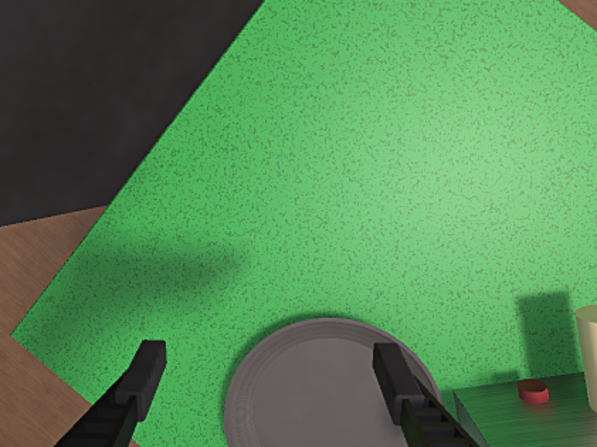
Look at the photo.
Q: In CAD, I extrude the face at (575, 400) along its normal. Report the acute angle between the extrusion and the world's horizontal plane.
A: approx. 0 deg
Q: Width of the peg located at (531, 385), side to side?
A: approx. 21 mm
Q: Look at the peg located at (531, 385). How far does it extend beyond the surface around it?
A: approx. 9 mm
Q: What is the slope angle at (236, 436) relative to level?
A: approx. 35 deg
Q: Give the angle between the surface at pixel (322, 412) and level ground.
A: approx. 0 deg
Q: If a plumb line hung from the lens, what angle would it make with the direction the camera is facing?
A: approx. 8 deg
